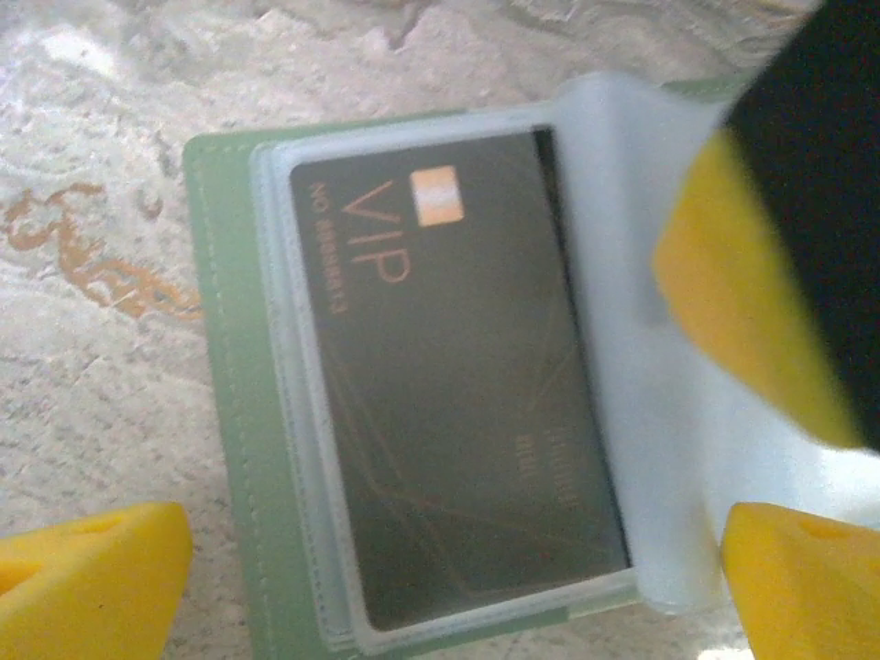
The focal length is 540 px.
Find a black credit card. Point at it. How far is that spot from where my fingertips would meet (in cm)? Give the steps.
Where the fingertips would meet: pixel (454, 533), depth ≈ 9.3 cm
Black credit card: pixel (477, 484), depth ≈ 9.8 cm
Forward = object depth − fingertip depth = 9.8 − 9.3 = 0.5 cm
Right of the fingertips ≈ 0.4 cm
Down from the fingertips ≈ -0.7 cm
Straight-line distance = √(forward² + right² + down²) = √(0.5² + 0.4² + (-0.7)²) = 0.9 cm
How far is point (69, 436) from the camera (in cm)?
10.5
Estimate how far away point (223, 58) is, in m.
0.12
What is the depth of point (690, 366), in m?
0.10
